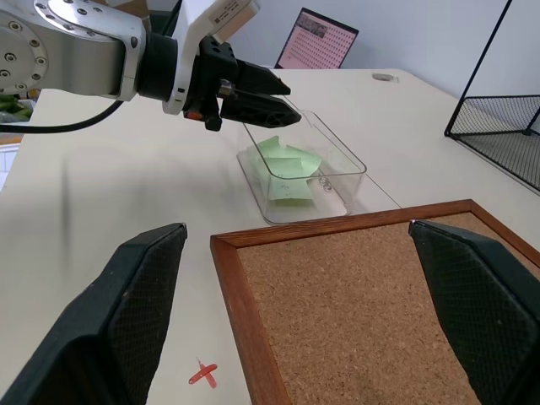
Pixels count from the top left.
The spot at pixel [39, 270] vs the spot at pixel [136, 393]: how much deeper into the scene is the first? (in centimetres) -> 18.4
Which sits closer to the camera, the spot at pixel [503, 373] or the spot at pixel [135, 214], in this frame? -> spot at pixel [503, 373]
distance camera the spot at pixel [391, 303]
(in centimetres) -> 24.6
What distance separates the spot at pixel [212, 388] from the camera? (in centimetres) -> 19.9
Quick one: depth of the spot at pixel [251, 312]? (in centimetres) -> 22.8
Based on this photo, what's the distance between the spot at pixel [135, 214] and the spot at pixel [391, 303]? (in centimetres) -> 23.4
